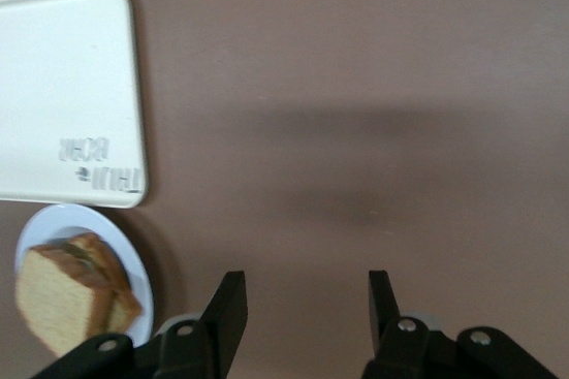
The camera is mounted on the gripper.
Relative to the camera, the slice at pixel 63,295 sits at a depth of 18 inches.
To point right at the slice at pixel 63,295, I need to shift 11 inches left and 6 inches down.
